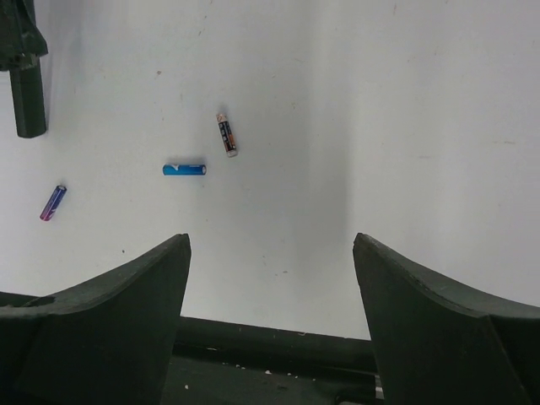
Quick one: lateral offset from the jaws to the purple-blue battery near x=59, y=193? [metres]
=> 0.233m to the left
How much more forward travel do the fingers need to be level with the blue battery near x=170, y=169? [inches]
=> 5.9in
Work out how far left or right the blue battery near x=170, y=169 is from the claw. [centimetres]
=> 10.0cm to the left
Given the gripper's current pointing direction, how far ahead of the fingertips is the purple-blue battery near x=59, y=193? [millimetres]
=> 153mm
